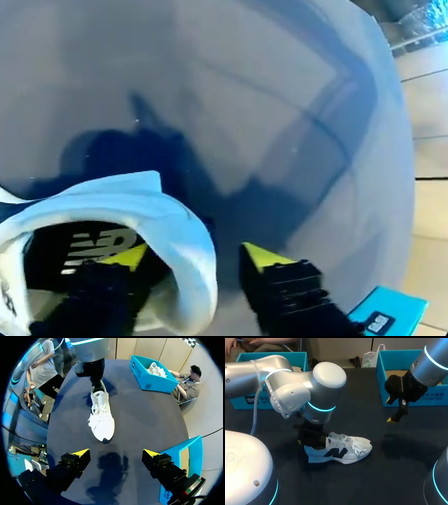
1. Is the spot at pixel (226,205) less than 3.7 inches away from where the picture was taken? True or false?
false
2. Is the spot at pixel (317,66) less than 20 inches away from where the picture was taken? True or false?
true
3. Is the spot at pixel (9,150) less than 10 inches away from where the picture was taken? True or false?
true
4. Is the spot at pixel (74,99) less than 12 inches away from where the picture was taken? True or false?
true
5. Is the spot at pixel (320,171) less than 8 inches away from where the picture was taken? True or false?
false
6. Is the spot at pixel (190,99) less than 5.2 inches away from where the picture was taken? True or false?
false
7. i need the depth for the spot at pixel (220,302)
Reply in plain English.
In this image, the depth of the spot at pixel (220,302) is roughly 7.7 inches.
